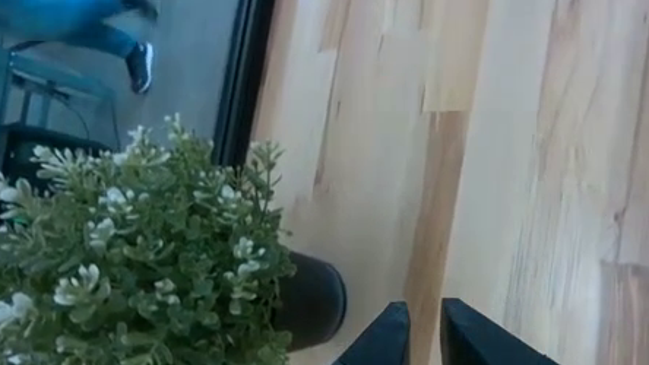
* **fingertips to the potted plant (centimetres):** 14.0
